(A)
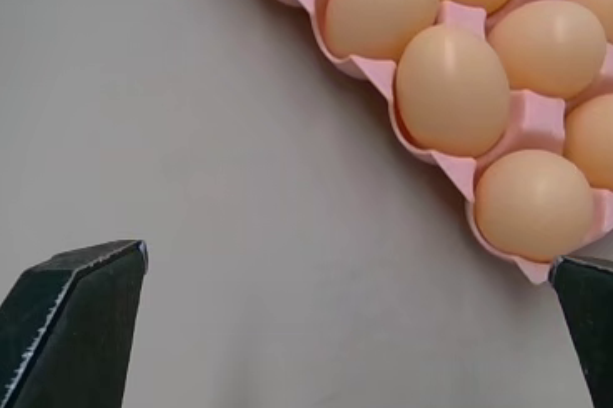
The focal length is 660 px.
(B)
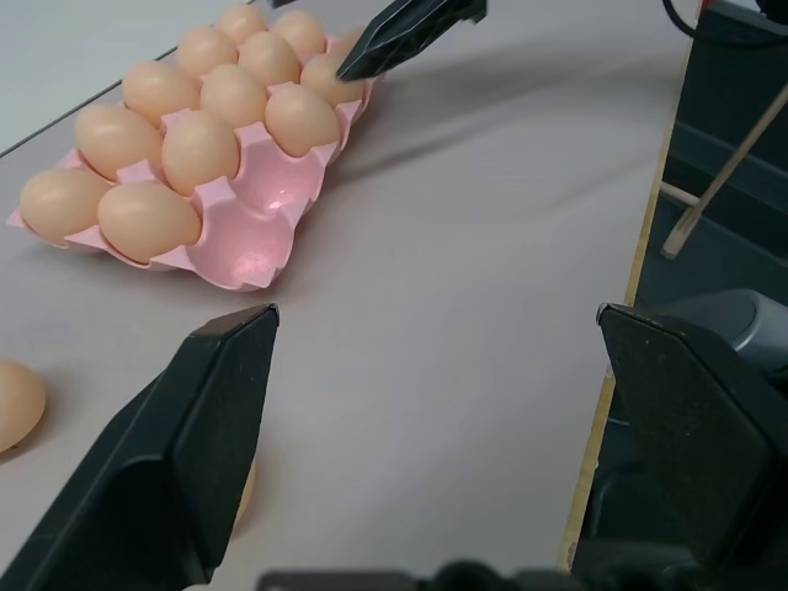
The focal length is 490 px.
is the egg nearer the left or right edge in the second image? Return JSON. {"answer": "left"}
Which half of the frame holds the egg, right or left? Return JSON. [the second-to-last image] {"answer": "right"}
